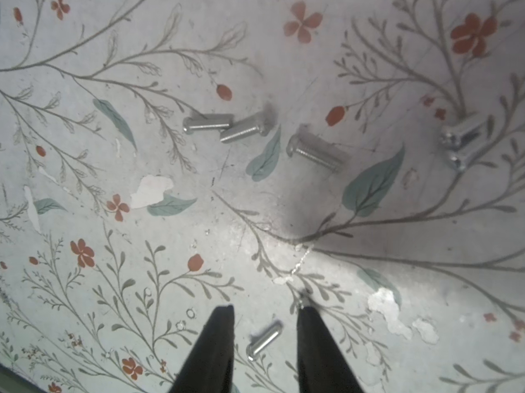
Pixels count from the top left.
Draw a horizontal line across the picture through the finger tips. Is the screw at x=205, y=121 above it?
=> Yes.
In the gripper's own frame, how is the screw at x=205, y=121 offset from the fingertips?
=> Using the gripper's own axes, the move from the fingertips to the screw at x=205, y=121 is 1.1 inches to the left, 1.8 inches up and 2.5 inches forward.
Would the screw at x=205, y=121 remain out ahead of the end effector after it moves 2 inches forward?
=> yes
